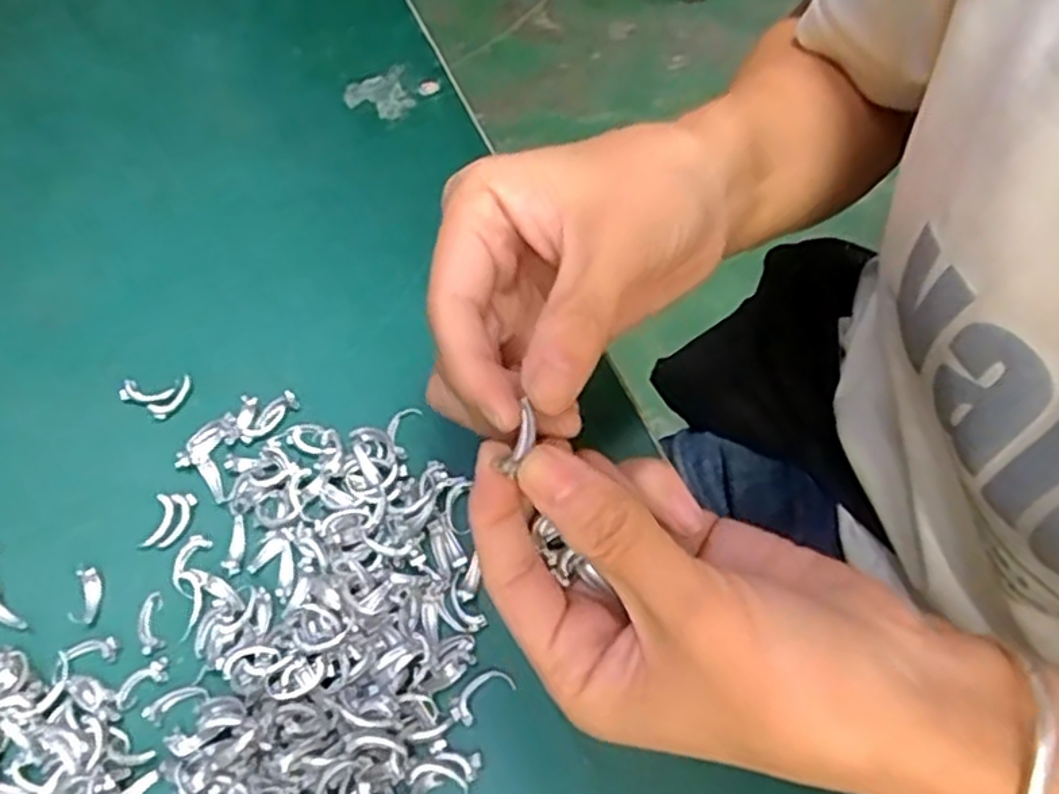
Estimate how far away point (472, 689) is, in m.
0.28
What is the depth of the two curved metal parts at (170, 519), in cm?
30.7
